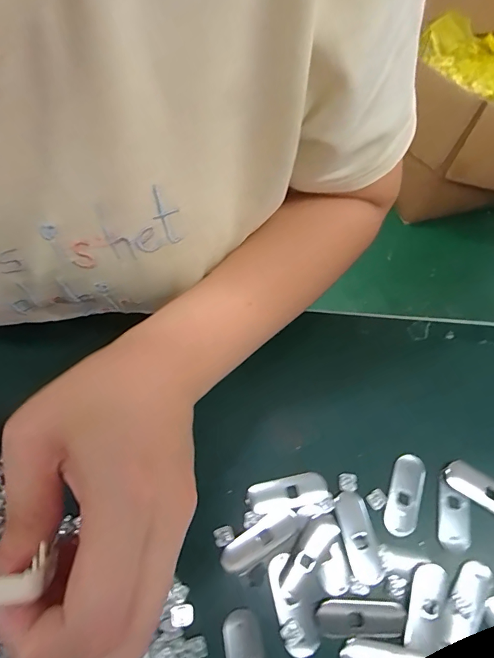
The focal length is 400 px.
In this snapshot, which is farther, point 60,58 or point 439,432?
point 439,432

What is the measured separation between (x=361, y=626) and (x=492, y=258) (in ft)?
4.137

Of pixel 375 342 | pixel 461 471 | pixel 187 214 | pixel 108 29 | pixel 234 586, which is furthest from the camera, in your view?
pixel 375 342

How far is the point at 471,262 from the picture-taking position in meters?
1.206

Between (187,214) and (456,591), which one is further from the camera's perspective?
(456,591)

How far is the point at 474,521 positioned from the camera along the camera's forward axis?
25.4 cm

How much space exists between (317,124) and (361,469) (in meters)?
0.211

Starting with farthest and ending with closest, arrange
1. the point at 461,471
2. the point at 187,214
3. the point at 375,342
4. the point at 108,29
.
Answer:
the point at 375,342
the point at 461,471
the point at 187,214
the point at 108,29

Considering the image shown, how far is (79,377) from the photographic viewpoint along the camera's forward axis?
15.9 cm

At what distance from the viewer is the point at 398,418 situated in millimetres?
284

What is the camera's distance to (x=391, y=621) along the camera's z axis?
22.9 centimetres

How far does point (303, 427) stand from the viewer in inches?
10.91

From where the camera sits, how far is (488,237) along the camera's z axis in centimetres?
124.4

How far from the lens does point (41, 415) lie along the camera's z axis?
5.72 inches

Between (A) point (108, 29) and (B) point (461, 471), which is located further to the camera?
(B) point (461, 471)

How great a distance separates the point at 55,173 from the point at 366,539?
265 millimetres

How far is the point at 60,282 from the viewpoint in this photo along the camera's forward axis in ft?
0.731

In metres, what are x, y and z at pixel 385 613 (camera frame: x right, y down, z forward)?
(0.081, 0.165, 0.230)

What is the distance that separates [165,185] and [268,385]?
0.158 metres

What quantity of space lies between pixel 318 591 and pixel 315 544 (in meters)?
0.024

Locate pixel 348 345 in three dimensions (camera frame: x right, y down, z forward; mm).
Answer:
(78, 13, 303)

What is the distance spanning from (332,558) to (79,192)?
9.66 inches

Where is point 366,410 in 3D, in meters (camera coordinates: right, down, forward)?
(0.086, 0.059, 0.285)
